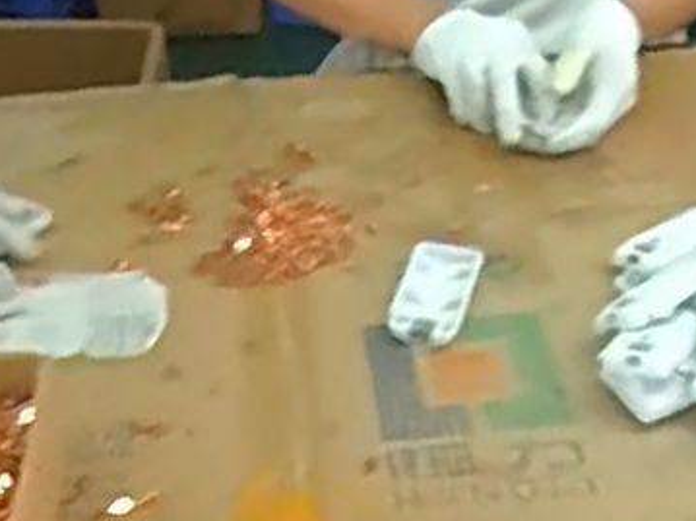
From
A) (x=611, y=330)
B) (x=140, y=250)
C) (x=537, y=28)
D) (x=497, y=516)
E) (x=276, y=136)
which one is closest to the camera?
(x=497, y=516)

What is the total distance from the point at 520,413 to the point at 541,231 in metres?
0.18

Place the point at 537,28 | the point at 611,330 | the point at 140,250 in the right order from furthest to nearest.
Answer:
the point at 537,28 → the point at 140,250 → the point at 611,330

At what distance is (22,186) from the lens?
89.1cm

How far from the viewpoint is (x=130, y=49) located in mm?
1261

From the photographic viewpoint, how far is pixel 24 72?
1.25 m

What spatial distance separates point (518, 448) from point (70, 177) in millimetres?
410

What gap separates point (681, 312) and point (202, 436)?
11.37 inches

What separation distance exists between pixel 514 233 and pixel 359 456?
23.0cm

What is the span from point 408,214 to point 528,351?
0.16m

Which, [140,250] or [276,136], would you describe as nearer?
[140,250]

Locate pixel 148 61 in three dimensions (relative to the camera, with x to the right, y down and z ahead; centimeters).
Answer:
(-20.4, -20.5, 126.8)

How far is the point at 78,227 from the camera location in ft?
2.77

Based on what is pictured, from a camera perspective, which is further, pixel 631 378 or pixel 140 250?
pixel 140 250

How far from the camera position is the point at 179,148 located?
0.93 m

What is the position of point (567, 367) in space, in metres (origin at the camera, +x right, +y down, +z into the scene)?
(0.132, 0.064, 0.719)

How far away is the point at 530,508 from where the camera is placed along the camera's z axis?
64.1cm

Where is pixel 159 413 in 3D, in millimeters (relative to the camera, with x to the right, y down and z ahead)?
(-108, 88, 705)

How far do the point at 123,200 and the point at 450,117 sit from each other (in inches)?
10.41

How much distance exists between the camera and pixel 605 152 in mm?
918

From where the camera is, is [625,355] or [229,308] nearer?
[625,355]

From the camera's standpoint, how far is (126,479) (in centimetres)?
66.9

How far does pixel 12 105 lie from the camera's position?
979 mm
